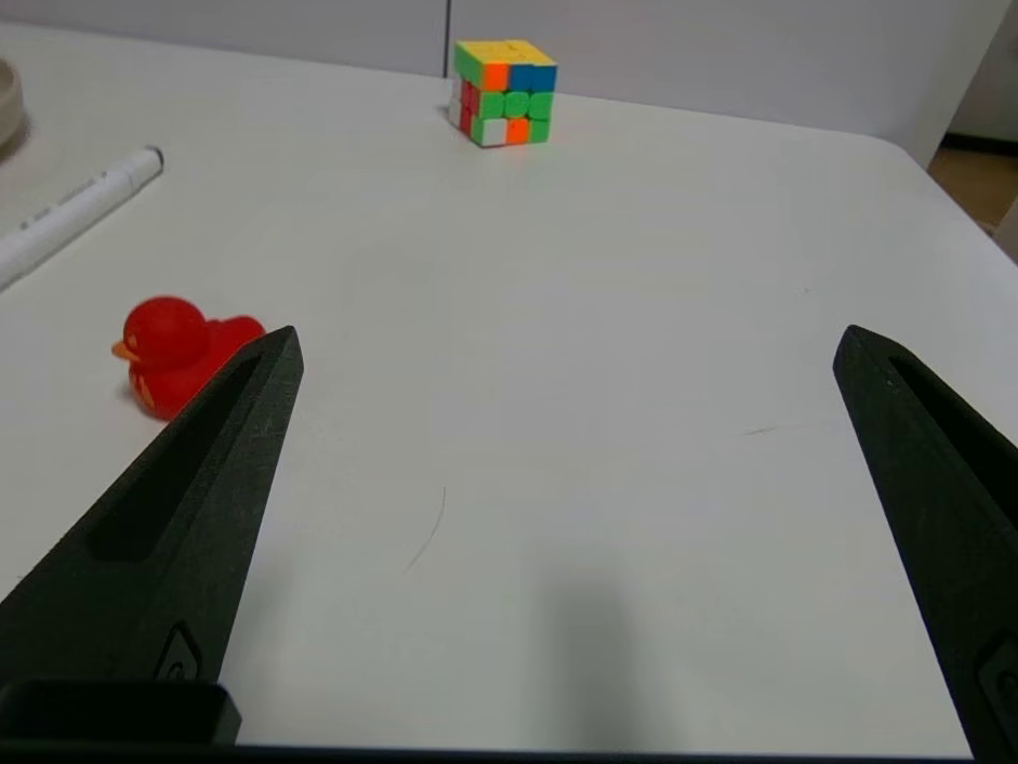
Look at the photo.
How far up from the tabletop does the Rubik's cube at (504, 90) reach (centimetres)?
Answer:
5.7
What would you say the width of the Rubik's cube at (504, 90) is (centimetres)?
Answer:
7.2
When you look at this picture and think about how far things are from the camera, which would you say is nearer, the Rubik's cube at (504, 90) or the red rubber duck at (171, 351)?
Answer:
red rubber duck
